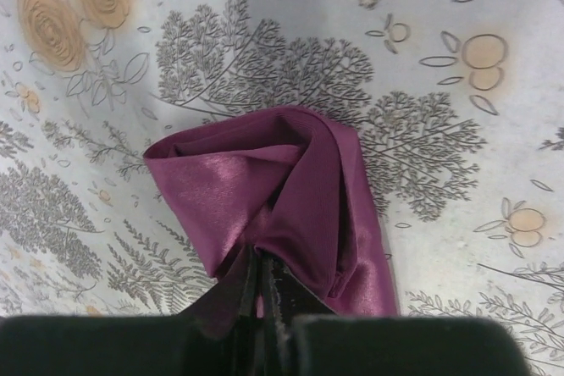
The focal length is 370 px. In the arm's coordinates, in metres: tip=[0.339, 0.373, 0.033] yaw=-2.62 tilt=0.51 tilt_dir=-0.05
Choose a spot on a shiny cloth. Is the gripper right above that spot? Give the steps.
Shiny cloth: at (260, 175)
Where the gripper would land: (286, 215)
Gap right in the picture: about -0.006 m
Gap up in the picture: about 0.028 m
Picture right, in the arm's axes = (cos(yaw), sin(yaw)) = (cos(-2.62), sin(-2.62)) = (-0.867, -0.498)
Picture up, in the arm's axes = (-sin(yaw), cos(yaw)) = (0.498, -0.867)
Move = gap right * picture right + gap up * picture up = -0.006 * (-0.867, -0.498) + 0.028 * (0.498, -0.867) = (0.019, -0.021) m
Target = tip + move = (0.339, 0.373) + (0.019, -0.021) = (0.358, 0.352) m
Length of the move = sqrt(0.019^2 + (-0.021)^2) = 0.028 m
Lined up (within 0.02 m)? 0.028 >= 0.02, so no
